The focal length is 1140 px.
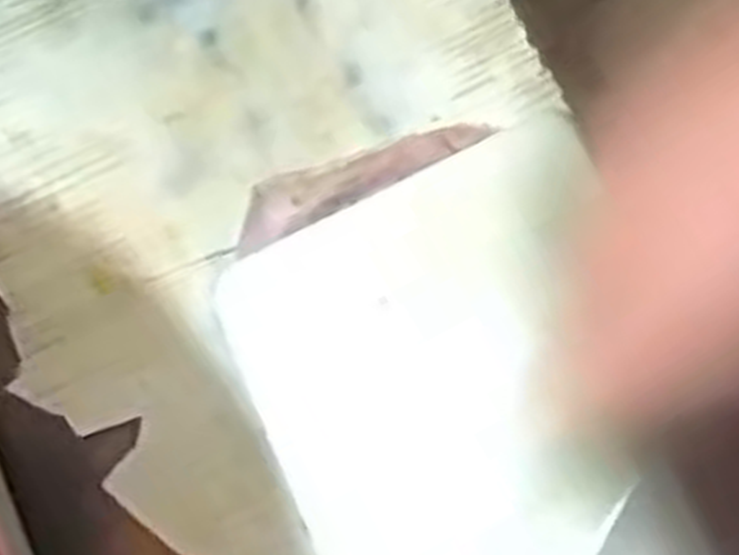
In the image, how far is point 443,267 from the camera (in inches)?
22.89

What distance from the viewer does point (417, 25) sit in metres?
0.61

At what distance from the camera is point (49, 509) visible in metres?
0.61

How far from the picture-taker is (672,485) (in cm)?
45.8

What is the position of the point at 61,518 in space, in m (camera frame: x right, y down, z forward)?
(-0.139, 0.113, 0.605)

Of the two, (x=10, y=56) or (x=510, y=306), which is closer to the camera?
(x=510, y=306)

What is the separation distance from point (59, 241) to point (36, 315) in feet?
0.12

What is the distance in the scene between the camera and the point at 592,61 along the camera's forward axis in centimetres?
145.0

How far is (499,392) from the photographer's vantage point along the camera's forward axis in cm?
56.8

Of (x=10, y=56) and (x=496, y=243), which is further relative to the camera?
(x=10, y=56)

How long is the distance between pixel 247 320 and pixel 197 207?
0.06 metres

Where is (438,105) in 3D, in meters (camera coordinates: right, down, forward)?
(0.037, -0.090, 0.601)

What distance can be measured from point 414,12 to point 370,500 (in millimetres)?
253

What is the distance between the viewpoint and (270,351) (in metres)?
0.59

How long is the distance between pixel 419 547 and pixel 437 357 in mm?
90

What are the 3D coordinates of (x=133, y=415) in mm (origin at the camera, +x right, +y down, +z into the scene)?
(-109, 65, 607)

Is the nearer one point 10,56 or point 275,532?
point 275,532

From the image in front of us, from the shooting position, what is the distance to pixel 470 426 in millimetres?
566

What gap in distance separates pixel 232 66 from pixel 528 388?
23.0 cm

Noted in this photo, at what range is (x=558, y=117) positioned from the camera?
1.909 ft

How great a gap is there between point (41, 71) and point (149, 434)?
20.4 cm
